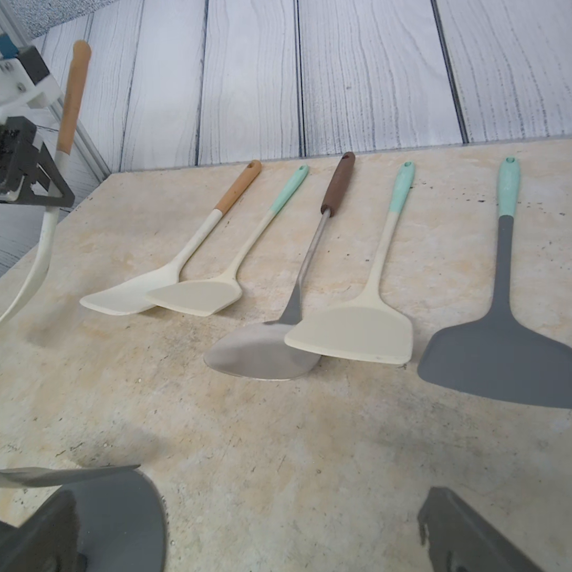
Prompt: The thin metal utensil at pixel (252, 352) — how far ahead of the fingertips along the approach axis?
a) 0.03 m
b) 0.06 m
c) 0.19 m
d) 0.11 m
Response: c)

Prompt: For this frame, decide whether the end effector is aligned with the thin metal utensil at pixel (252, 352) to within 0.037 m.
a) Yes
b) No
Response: b)

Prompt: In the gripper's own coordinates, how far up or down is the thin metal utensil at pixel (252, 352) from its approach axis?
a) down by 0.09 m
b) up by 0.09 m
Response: a)

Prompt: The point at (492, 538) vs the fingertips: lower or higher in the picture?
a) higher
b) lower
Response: b)

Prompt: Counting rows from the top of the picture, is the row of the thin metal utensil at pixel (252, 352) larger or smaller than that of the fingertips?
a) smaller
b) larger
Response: a)

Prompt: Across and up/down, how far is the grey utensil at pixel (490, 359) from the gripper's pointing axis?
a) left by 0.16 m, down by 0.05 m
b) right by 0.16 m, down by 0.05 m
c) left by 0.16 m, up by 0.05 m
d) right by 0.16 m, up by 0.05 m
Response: b)

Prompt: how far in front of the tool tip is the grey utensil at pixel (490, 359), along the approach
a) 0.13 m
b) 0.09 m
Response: a)

